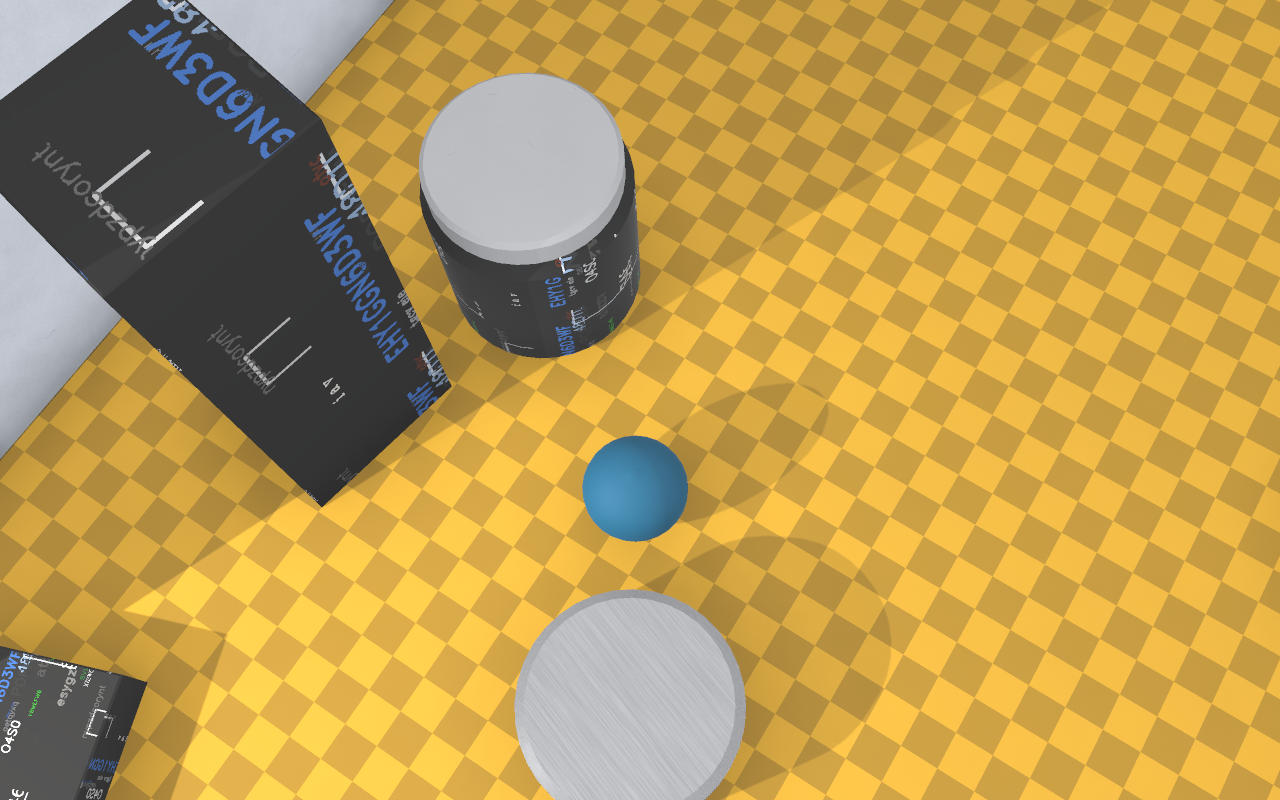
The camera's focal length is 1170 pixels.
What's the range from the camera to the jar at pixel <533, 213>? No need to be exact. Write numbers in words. Forty-two centimetres
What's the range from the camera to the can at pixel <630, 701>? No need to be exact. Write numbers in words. Forty-three centimetres
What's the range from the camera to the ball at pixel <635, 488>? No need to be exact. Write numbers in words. Forty-five centimetres
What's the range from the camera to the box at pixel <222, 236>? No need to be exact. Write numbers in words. Thirty-two centimetres
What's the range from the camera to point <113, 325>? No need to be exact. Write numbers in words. Fifty-three centimetres
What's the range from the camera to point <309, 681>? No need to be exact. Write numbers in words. Forty-seven centimetres
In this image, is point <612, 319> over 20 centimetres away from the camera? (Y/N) Y
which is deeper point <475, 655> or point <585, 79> Point <585, 79>
